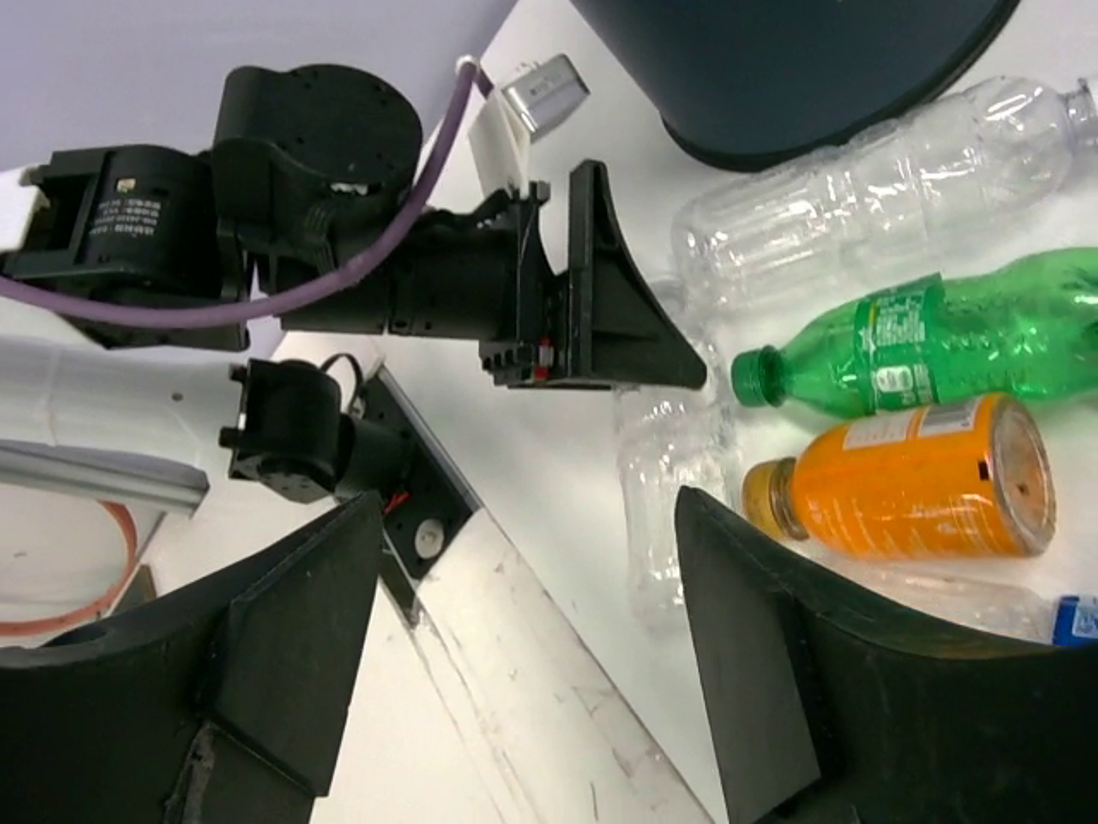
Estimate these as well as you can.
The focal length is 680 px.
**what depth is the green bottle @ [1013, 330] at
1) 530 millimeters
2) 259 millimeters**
2)

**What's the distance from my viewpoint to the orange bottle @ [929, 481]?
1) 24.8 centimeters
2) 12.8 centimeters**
1)

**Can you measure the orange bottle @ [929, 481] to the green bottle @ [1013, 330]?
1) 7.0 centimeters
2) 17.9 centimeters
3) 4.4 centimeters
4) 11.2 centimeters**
1)

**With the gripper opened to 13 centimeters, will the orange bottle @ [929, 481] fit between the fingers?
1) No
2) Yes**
2)

